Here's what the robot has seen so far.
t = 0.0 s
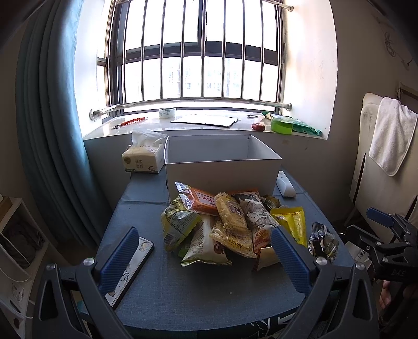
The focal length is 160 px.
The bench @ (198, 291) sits 219 millimeters from the camera.
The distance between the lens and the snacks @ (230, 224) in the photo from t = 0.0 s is 248 millimeters.
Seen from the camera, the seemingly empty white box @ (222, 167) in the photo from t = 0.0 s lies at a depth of 358 millimeters.
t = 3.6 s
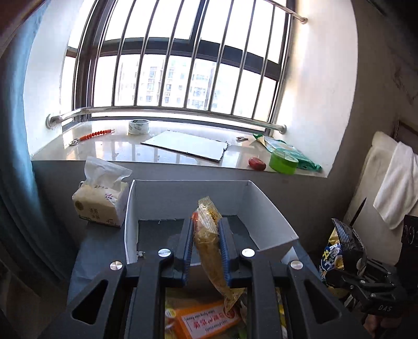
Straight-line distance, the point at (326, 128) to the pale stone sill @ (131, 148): 828 millimeters.
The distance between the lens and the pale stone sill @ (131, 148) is 462 millimeters.
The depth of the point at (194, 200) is 383 millimeters.
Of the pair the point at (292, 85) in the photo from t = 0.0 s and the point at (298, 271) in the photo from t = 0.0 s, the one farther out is the point at (292, 85) in the photo from t = 0.0 s.
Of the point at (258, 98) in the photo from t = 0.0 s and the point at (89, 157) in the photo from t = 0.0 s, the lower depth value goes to the point at (89, 157) in the photo from t = 0.0 s.
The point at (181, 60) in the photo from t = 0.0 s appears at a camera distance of 765 millimeters.
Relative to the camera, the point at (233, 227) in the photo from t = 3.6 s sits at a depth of 413 millimeters.
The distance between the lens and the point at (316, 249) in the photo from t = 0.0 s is 230 millimeters.
